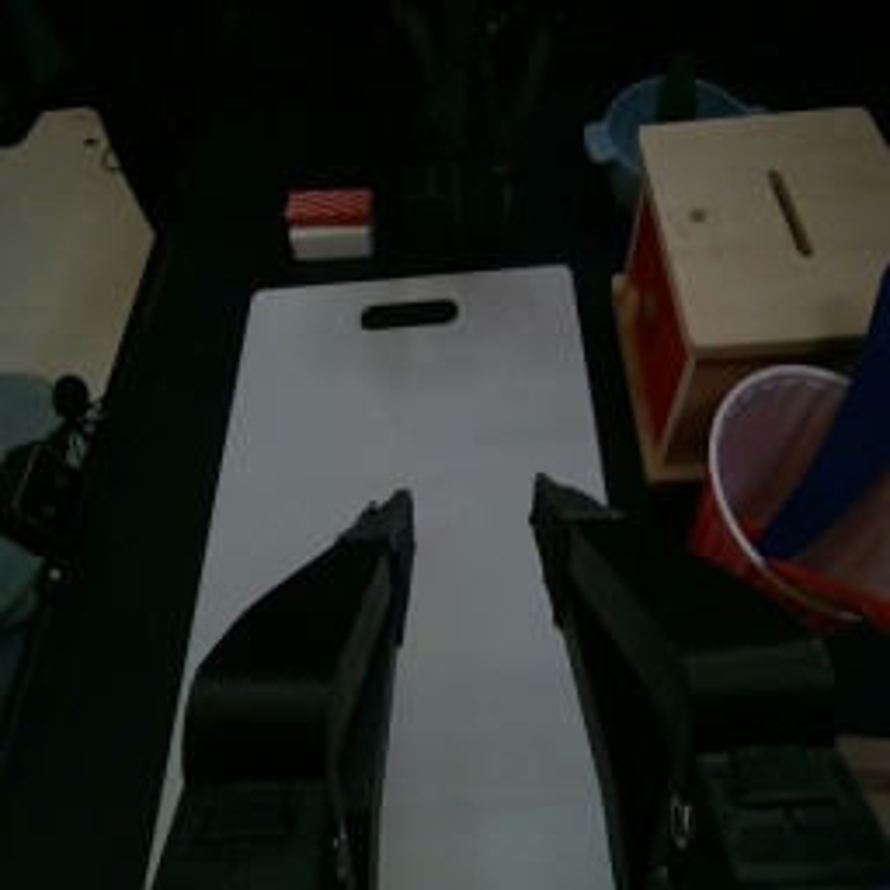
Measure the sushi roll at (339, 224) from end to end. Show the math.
Actual size ≈ 7.4 cm
Opposite edges: (286, 224), (370, 224)
Size in the image = 370 - 286 = 84 px
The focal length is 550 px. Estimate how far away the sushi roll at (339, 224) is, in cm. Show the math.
Depth = focal length × actual size / size in the image = 550 × 7.4 / 84 = 48.5 cm
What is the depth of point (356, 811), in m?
0.10
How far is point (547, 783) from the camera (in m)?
0.29
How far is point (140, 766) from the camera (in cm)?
31.9
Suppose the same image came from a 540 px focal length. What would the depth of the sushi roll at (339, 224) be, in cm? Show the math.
Depth = focal length × actual size / size in the image = 540 × 7.4 / 84 = 47.6 cm
